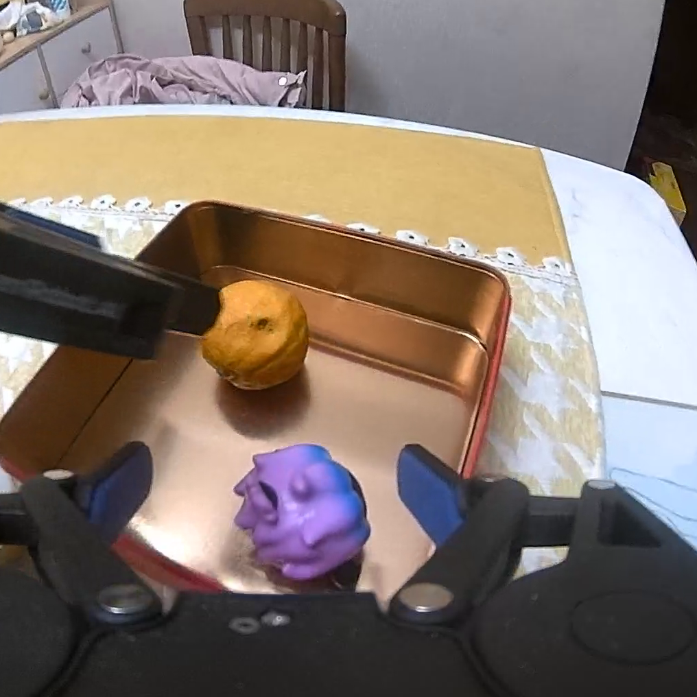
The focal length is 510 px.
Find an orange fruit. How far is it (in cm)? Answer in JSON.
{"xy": [256, 335], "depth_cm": 23.2}
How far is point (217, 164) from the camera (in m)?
0.429
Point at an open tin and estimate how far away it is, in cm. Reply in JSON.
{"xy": [491, 359], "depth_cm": 21.5}
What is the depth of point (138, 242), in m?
0.370
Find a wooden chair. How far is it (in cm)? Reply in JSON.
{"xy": [268, 29], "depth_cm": 99.4}
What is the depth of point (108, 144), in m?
0.479
